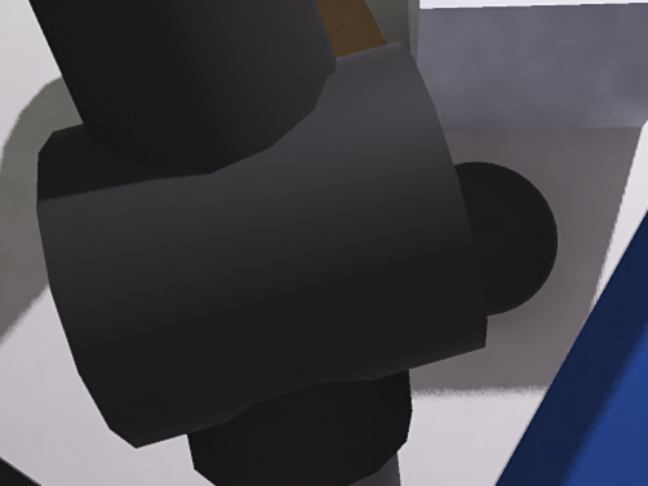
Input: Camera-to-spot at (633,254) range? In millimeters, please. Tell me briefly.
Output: It's 1610 millimetres away.
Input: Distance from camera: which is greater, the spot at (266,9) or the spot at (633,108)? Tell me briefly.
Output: That would be the spot at (633,108).
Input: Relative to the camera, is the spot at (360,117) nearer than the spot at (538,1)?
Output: yes
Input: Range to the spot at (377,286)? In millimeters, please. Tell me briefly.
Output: Its depth is about 234 millimetres.
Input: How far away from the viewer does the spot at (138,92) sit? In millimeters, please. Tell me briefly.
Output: It's roughly 232 millimetres from the lens.
